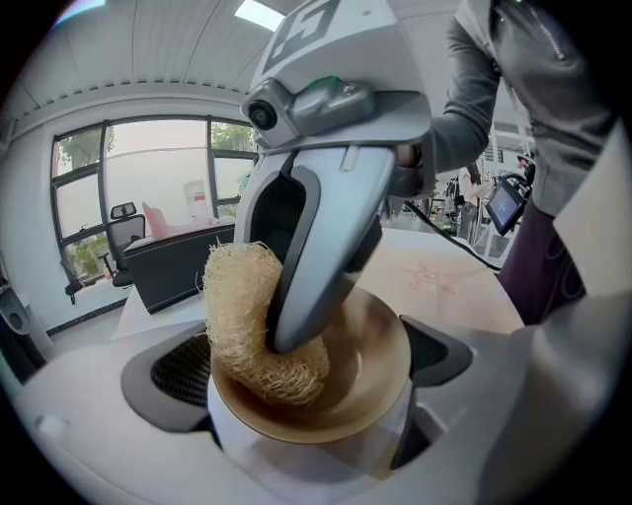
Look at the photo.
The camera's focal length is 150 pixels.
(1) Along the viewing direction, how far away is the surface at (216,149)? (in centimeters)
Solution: ~197.5 cm
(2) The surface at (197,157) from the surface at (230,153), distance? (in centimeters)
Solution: ~58.0 cm
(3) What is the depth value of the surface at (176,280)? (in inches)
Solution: ~7.2 in
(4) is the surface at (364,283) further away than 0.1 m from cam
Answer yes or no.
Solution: yes
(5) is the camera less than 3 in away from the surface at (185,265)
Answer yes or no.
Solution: no
